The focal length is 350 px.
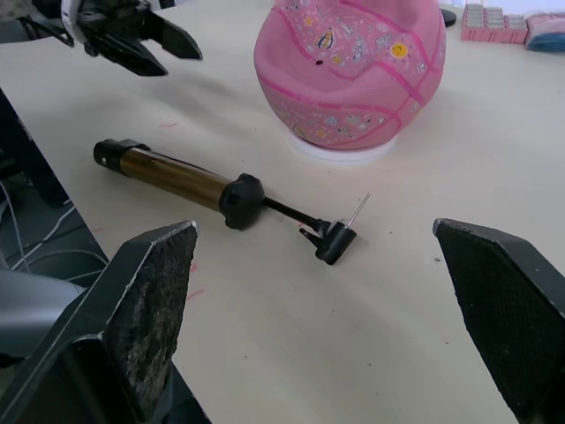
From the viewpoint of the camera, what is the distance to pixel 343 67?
30.3cm

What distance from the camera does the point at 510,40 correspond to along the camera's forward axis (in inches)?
21.10

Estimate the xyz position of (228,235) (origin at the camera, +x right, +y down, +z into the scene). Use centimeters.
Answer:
(-4.3, 2.1, 27.7)

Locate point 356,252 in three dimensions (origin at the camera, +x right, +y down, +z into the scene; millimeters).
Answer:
(54, 32, 257)

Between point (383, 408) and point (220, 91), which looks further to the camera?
point (220, 91)

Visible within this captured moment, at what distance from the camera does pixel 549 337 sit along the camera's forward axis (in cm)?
6.1

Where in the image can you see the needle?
[358,209]

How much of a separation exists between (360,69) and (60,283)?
0.412m

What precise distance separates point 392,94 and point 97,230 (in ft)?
0.865

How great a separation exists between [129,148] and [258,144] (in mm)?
127

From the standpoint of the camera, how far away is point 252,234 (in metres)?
0.276

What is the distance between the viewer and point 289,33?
32.1cm

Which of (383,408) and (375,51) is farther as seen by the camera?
(375,51)

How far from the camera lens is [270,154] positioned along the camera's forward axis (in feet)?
1.168

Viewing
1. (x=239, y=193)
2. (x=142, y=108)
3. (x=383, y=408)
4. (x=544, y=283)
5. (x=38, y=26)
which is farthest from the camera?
(x=142, y=108)

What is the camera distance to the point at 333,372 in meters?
0.195

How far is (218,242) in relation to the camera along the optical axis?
0.273 meters

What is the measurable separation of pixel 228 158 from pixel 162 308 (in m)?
0.291
